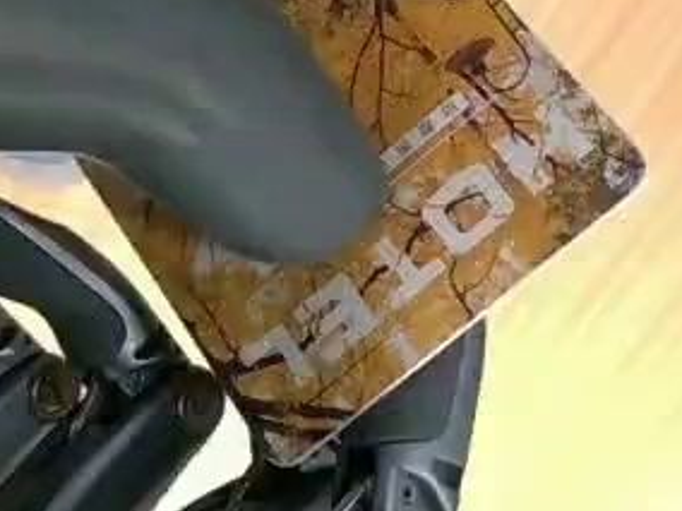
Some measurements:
1. Depth to pixel (x=630, y=3), please. (in mm) No need to be exact.
259mm
2. From where this photo was taken, how far away is pixel (x=613, y=281) (mm)? No need to be exact.
288mm
3. What is the depth value of pixel (x=575, y=377) (mm)? No need to be exact.
298mm
4. Estimate depth: pixel (x=539, y=418). (in mm) No need to be exact.
300mm
5. What's the camera's distance to pixel (x=656, y=507) (mm)? No need to be exact.
326mm
6. What is the distance between the camera and pixel (x=575, y=272) (mm)? No need to be exact.
284mm
